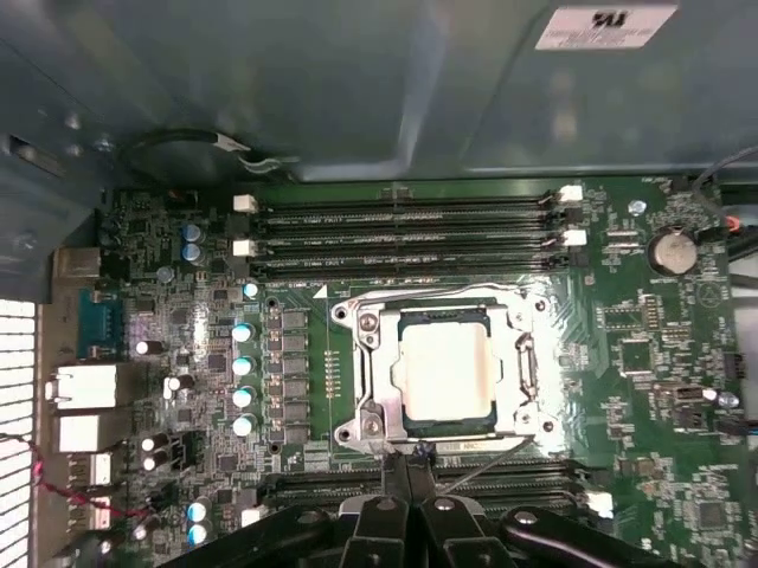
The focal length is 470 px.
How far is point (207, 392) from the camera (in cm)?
21.7
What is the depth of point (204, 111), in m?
0.163
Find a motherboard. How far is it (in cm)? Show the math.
Location: (314, 330)
Edge pixels: (145, 381), (743, 369)
Span in the image = sqrt((743 - 145)^2 + (381 - 369)^2) = 598 px
Physical span ≈ 28.2 cm
Distance from the camera = focal length * physical span / span in the image = 470 * 28.2 / 598 = 22.2 cm
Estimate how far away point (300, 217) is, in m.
0.224
